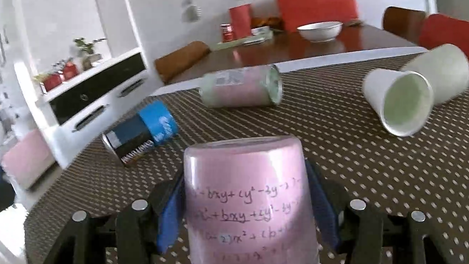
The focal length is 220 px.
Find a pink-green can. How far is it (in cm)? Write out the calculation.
Position in the image: (244, 87)
Endpoints: (239, 68), (242, 107)
Span in pixels = sqrt((242 - 239)^2 + (107 - 68)^2) = 39 px
Physical span: about 6.6 cm
Distance = focal length * physical span / span in pixels = 220 * 6.6 / 39 = 37.2 cm
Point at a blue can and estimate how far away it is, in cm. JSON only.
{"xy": [141, 136], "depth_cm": 30.1}
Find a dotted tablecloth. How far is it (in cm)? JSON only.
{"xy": [425, 172], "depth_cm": 16.0}
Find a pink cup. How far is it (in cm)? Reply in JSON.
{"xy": [251, 215], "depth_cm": 7.6}
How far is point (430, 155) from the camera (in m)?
0.17
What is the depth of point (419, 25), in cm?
64.7
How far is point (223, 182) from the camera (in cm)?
8.2
